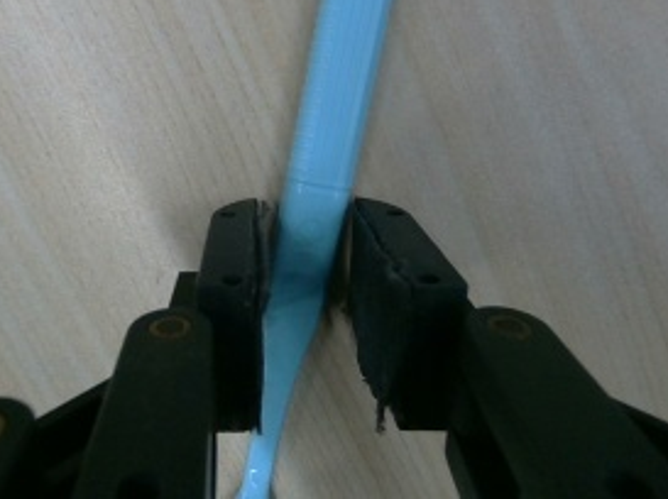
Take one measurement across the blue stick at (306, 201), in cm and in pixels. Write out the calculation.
True size ~ 1.1 cm
Edge pixels: (283, 197), (345, 209)
Size in the image = sqrt((345 - 283)**2 + (209 - 197)**2) = 63 px
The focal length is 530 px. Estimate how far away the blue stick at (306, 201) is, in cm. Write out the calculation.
Distance = focal length * true size / size in the image = 530 * 1.1 / 63 = 9.3 cm
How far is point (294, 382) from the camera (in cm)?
11.4
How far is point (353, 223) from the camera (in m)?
0.09
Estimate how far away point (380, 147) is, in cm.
10.5
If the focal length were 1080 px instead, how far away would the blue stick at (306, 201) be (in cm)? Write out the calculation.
Distance = focal length * true size / size in the image = 1080 * 1.1 / 63 = 18.9 cm
